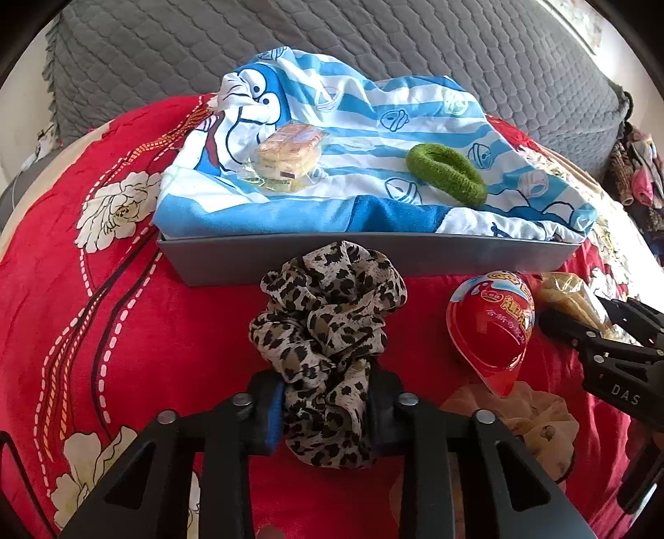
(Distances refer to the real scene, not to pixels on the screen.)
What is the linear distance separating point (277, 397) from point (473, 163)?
29.0 cm

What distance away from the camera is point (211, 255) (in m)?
0.11

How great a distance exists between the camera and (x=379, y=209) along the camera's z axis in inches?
4.67

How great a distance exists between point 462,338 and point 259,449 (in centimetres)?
9.5

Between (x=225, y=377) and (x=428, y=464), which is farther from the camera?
(x=225, y=377)

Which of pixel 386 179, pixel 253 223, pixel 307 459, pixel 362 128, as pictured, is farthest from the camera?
pixel 362 128

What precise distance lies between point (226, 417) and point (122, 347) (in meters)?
0.09

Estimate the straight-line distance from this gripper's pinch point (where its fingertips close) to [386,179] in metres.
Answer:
0.14

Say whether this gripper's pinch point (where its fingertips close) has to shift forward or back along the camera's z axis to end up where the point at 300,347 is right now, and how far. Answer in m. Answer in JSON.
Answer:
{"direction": "back", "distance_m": 0.043}

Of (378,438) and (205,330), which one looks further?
(205,330)

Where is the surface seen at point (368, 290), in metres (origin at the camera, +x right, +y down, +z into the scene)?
(0.015, 0.002, 0.099)

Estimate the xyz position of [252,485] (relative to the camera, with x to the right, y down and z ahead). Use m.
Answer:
(-0.033, 0.087, 0.082)

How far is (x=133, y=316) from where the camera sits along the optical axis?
0.12 meters

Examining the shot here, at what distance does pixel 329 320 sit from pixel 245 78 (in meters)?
0.25

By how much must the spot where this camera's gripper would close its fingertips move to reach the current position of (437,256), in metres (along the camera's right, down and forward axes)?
(0.060, -0.050, 0.001)

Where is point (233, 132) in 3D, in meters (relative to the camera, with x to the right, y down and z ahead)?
(-0.072, -0.115, 0.160)

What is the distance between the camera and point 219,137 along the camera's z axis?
15.4 cm

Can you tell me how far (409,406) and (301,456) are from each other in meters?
0.04

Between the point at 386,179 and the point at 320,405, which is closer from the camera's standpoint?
the point at 320,405

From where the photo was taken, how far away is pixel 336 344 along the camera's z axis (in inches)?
3.46

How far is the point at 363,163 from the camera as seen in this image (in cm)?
20.5

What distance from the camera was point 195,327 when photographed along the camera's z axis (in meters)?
0.12

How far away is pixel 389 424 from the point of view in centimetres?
6.8

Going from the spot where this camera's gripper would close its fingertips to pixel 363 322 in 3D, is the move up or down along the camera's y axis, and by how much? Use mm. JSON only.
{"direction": "up", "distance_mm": 21}

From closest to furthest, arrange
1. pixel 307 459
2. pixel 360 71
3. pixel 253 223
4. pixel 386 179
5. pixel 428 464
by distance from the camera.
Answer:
pixel 428 464 < pixel 307 459 < pixel 253 223 < pixel 386 179 < pixel 360 71

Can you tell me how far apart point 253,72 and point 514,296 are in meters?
0.28

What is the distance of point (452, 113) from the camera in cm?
22.5
